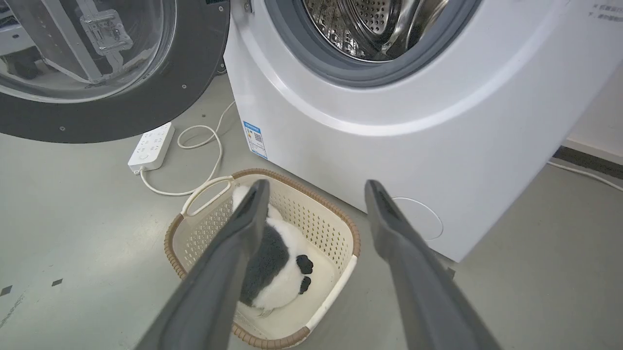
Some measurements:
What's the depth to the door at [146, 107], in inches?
16.3 in.
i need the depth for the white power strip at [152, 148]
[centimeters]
77.7 cm.
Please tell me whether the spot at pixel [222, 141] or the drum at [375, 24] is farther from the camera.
The spot at pixel [222, 141].
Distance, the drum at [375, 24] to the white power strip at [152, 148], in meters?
0.786 m.
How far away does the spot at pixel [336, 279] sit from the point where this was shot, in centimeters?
43.1 cm.
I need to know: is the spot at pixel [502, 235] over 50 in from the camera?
No.
